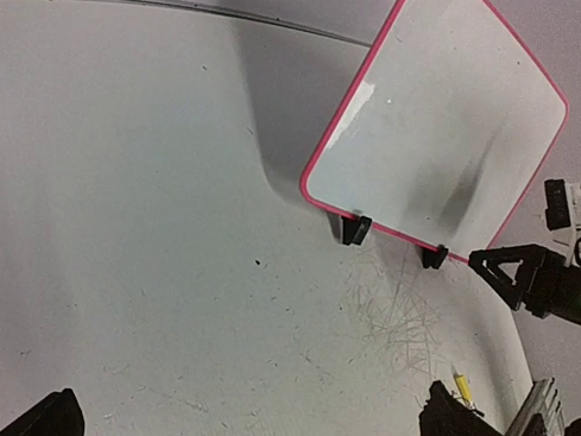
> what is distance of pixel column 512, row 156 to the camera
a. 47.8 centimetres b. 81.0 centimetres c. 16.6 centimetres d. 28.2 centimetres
a. 47.8 centimetres
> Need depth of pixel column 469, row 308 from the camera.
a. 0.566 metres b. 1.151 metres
a. 0.566 metres
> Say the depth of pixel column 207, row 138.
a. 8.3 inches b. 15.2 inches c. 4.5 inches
b. 15.2 inches
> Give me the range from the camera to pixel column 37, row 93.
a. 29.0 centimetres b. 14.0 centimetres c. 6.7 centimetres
a. 29.0 centimetres
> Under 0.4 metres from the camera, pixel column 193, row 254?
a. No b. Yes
b. Yes
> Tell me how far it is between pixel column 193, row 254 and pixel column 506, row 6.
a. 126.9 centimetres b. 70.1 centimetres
b. 70.1 centimetres
